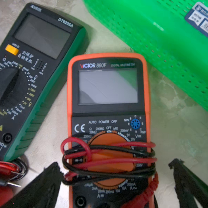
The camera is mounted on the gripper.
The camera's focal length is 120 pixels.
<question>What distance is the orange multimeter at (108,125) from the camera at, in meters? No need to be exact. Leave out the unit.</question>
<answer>0.11</answer>
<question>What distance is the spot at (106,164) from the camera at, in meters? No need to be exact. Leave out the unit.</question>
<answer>0.10</answer>
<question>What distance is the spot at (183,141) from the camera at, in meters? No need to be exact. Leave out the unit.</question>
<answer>0.14</answer>
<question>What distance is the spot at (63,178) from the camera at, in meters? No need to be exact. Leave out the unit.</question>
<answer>0.11</answer>
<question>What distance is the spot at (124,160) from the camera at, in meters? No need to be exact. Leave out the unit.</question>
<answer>0.10</answer>
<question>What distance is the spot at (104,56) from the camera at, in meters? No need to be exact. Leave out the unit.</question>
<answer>0.12</answer>
